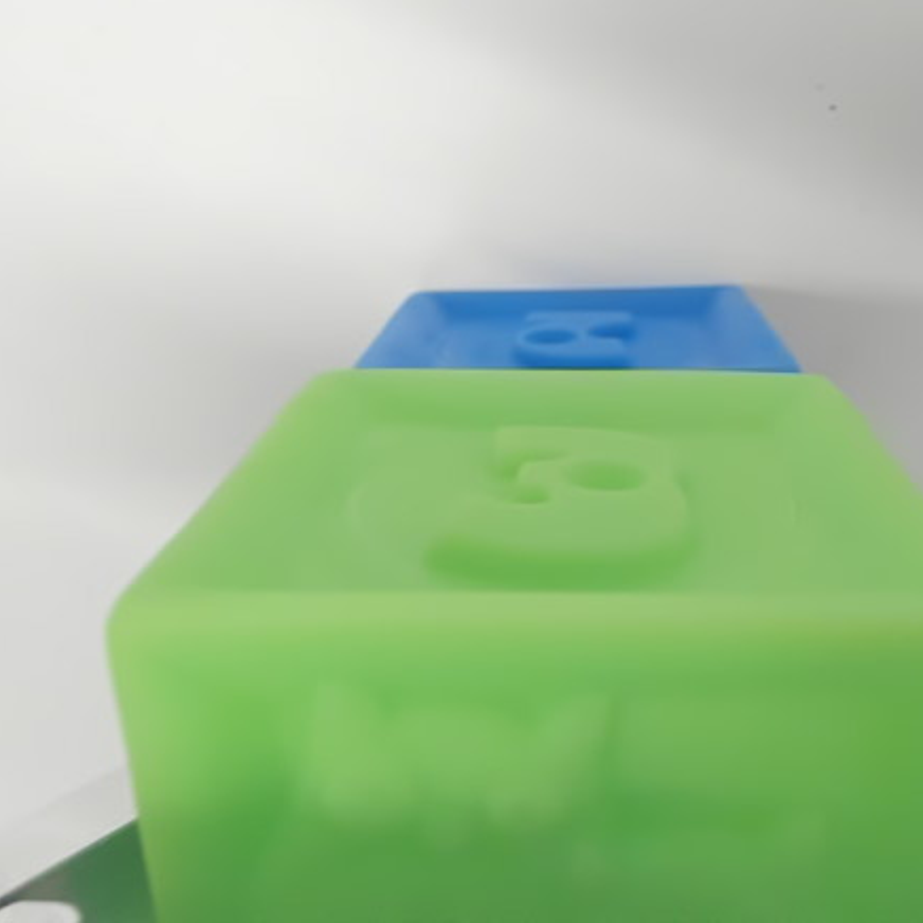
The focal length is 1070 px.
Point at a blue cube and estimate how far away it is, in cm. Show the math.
Position in the image: (710, 324)
Endpoints: (386, 325), (772, 329)
Span in the image = √((772 - 386)² + (329 - 325)²) = 386 px
Real span ≈ 5.5 cm
Distance from the camera = focal length × real span / span in the image = 1070 × 5.5 / 386 = 15.2 cm
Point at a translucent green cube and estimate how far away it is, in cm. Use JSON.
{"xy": [509, 646], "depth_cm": 7.3}
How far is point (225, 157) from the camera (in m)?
0.168
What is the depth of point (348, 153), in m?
0.167
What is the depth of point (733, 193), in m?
0.168
